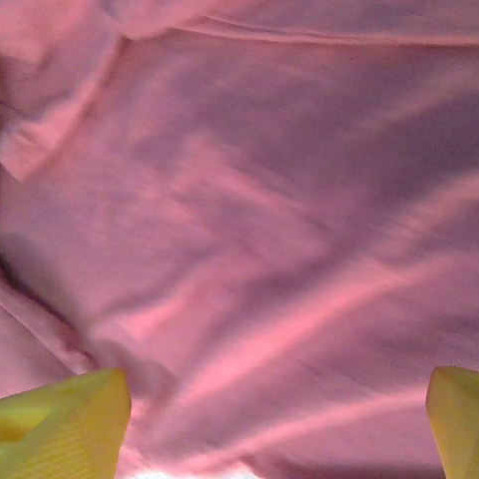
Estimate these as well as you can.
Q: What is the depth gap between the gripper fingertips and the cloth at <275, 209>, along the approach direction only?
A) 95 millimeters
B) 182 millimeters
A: A
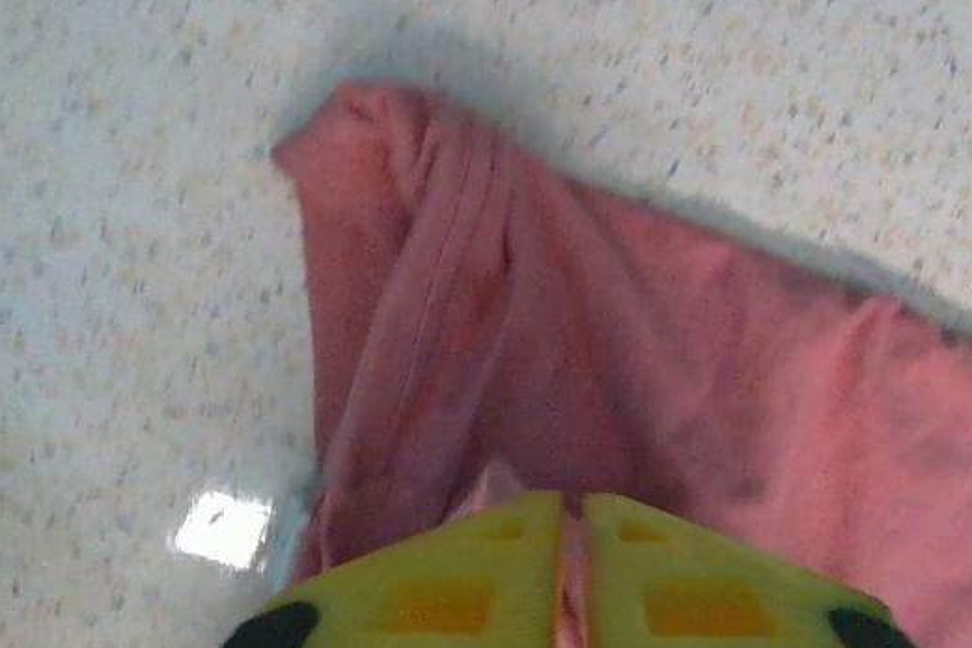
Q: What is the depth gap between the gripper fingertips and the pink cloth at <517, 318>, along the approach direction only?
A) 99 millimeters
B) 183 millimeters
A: A
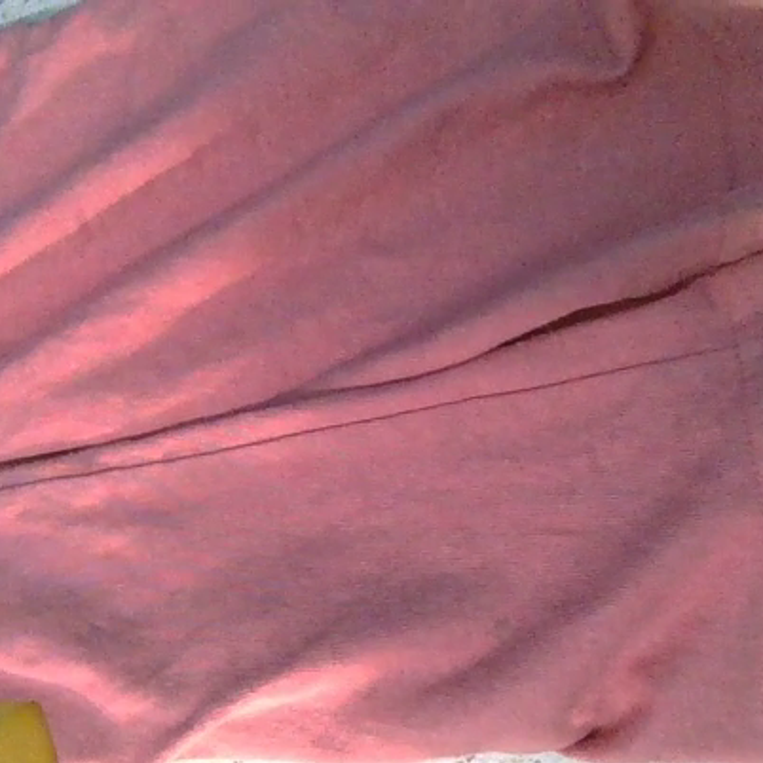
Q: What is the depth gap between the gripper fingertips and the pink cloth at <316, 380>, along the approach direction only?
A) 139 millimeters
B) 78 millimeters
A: A
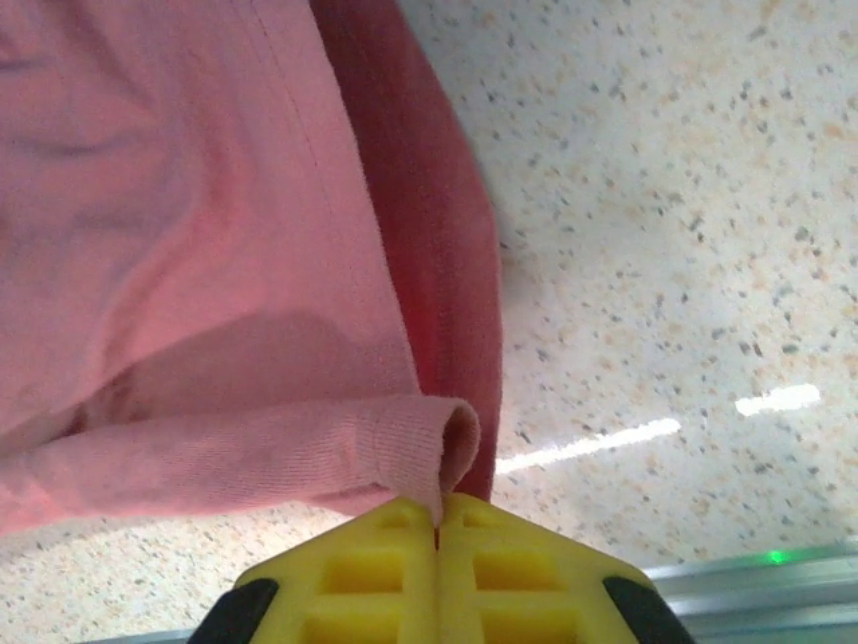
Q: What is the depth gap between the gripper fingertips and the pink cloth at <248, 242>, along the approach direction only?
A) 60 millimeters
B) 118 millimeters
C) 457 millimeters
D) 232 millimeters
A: B
